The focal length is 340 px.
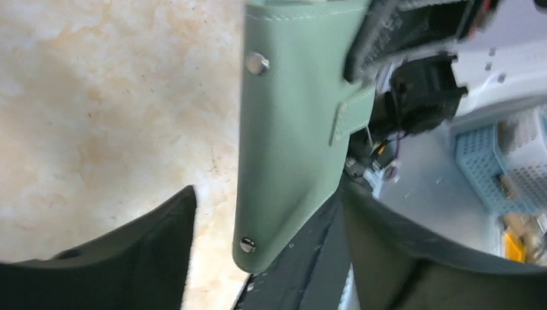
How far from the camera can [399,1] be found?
13.5 cm

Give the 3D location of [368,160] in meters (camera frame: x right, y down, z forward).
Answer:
(0.141, 0.008, 0.500)

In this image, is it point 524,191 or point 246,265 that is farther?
point 524,191

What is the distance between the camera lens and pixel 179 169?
0.303m

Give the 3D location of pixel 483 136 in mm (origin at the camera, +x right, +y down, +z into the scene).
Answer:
(454, -40, 724)

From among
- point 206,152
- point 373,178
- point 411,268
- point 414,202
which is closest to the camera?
point 411,268

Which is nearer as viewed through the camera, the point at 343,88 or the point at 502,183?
the point at 343,88

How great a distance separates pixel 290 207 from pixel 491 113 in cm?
72.5

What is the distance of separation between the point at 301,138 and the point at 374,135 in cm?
39.5

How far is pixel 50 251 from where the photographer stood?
0.730 feet

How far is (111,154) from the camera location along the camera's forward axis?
10.46 inches

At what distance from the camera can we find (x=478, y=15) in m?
0.159

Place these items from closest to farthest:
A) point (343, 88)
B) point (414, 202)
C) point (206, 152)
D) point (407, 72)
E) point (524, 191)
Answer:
point (343, 88) < point (206, 152) < point (407, 72) < point (414, 202) < point (524, 191)

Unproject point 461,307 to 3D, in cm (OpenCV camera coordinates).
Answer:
(3.2, 2.6, 5.8)

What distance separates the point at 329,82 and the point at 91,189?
20.7 cm

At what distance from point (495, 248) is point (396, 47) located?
0.801 metres

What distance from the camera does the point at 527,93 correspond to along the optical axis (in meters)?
0.389

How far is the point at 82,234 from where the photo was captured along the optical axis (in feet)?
0.780

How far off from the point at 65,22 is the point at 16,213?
15.6 centimetres

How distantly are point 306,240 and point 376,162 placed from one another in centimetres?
20.3

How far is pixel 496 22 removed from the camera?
0.607m

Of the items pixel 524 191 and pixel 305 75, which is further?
pixel 524 191

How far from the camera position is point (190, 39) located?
0.352 m
